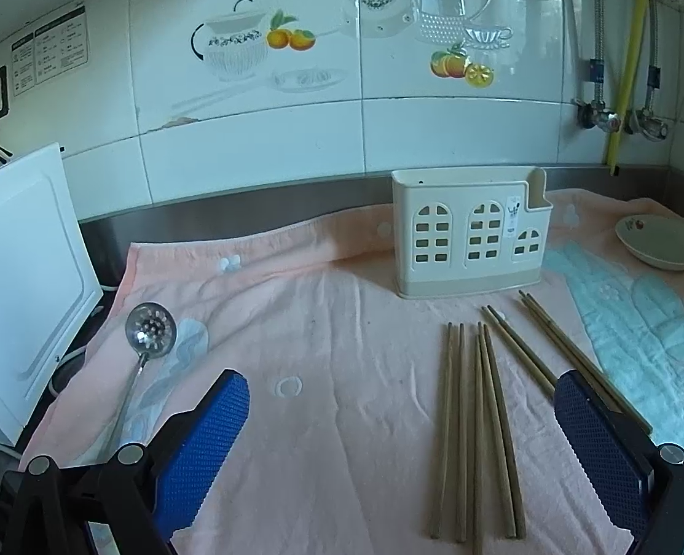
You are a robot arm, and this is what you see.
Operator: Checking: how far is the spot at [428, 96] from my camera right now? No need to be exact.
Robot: 49 cm
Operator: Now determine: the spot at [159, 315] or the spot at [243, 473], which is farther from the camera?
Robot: the spot at [159, 315]
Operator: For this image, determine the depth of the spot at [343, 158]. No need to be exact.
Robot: 52 cm
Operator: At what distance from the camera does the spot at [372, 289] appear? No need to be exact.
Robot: 47 cm
